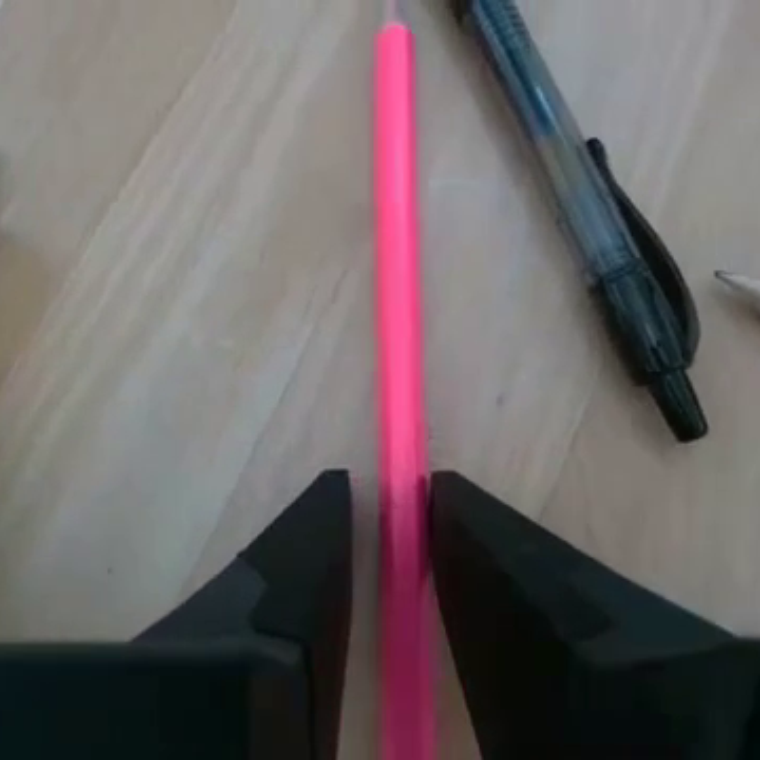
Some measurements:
Depth-wise, along the approach, the pink pen @ (x=393, y=275) lies in front of the fingers by 9 mm.
For the fingers to point right at the pink pen @ (x=393, y=275), the wrist-cam view says move up.
